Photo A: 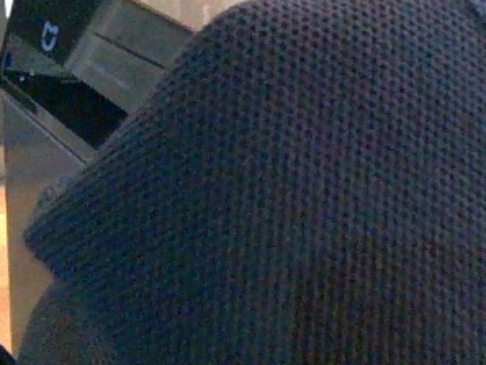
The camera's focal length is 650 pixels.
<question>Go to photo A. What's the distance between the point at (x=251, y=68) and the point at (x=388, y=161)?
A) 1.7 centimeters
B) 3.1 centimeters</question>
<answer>A) 1.7 centimeters</answer>
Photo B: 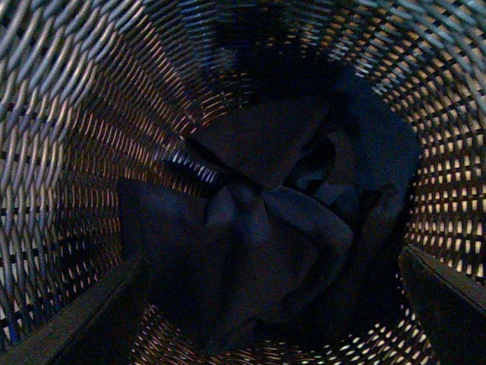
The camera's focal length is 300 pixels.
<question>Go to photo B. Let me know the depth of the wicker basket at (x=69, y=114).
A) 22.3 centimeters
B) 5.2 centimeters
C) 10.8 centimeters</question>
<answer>A) 22.3 centimeters</answer>
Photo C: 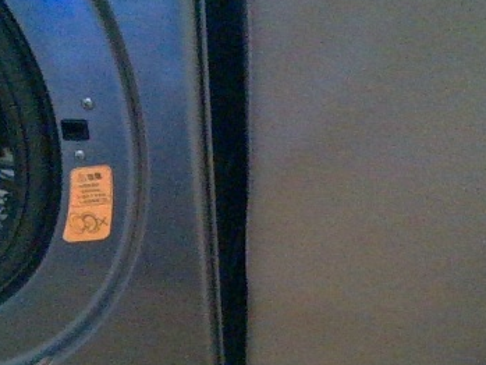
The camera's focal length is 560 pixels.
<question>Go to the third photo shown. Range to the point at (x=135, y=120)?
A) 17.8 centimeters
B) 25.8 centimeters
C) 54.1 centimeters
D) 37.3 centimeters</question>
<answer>D) 37.3 centimeters</answer>
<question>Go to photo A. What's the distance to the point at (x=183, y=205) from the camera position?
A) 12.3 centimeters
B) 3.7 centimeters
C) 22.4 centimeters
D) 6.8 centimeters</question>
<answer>D) 6.8 centimeters</answer>
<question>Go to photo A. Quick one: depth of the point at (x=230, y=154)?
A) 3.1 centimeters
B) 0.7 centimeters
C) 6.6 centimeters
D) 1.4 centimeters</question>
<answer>C) 6.6 centimeters</answer>
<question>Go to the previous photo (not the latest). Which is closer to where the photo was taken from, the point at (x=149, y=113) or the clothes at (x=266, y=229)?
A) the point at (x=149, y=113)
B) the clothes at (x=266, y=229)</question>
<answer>B) the clothes at (x=266, y=229)</answer>
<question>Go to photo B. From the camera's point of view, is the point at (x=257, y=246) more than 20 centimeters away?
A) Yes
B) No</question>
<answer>A) Yes</answer>
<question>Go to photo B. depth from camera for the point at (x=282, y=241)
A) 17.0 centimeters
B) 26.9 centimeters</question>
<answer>B) 26.9 centimeters</answer>
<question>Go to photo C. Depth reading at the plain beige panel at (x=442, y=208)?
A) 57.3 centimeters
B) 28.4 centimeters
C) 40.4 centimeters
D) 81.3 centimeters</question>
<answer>C) 40.4 centimeters</answer>
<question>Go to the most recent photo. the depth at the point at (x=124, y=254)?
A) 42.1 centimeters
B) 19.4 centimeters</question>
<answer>A) 42.1 centimeters</answer>
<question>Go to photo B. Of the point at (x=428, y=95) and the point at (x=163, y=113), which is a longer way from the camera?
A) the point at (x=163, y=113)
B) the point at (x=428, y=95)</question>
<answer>A) the point at (x=163, y=113)</answer>
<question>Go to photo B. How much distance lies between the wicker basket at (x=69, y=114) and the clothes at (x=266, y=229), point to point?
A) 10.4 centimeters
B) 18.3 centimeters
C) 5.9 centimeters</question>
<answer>B) 18.3 centimeters</answer>
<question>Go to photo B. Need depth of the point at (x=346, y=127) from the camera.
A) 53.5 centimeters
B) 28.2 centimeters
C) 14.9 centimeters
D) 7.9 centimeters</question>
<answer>B) 28.2 centimeters</answer>
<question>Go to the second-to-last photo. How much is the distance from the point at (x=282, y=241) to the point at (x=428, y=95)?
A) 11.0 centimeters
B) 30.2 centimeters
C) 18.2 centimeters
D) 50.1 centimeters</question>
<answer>C) 18.2 centimeters</answer>
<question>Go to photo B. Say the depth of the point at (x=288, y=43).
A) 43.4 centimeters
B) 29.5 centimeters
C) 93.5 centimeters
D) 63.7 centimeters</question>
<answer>B) 29.5 centimeters</answer>
